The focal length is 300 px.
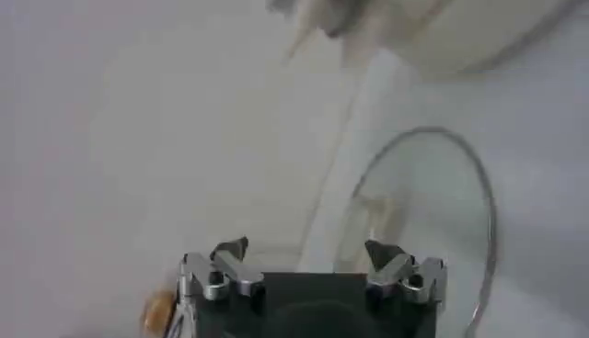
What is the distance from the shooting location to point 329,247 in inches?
21.64

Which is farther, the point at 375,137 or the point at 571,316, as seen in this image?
the point at 375,137

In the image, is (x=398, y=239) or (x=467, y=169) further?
(x=398, y=239)

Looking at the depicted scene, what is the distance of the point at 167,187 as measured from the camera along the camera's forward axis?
2.062 ft

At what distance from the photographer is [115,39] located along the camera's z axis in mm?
563

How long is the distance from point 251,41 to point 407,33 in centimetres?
39.7

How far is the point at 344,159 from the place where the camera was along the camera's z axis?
1.940 feet

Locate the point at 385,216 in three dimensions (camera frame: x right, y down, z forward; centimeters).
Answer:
(11.3, 5.5, 38.3)

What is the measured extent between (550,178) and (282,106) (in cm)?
48.2

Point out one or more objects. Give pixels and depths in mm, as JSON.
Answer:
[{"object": "cover", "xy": [433, 230], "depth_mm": 315}]

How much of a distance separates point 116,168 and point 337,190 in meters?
0.444

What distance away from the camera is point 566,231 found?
198mm

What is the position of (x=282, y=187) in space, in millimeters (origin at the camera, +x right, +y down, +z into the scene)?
(-27, 32, 656)

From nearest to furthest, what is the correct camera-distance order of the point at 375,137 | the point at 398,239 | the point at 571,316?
1. the point at 571,316
2. the point at 398,239
3. the point at 375,137

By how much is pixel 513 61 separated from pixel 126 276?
2.472ft

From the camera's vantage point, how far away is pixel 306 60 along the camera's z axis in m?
0.615

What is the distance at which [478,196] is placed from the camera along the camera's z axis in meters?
0.272

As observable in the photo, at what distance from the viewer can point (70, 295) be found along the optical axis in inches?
25.49
